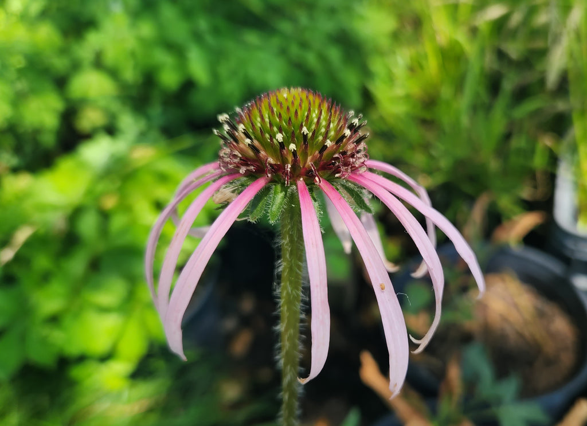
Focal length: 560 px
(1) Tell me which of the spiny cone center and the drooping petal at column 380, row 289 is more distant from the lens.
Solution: the spiny cone center
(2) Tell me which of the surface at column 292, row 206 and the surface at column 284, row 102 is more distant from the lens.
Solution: the surface at column 284, row 102
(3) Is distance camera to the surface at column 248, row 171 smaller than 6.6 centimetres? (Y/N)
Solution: N
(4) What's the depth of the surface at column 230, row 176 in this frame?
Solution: about 11.2 centimetres
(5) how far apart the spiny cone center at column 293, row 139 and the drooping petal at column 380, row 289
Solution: about 4.0 centimetres
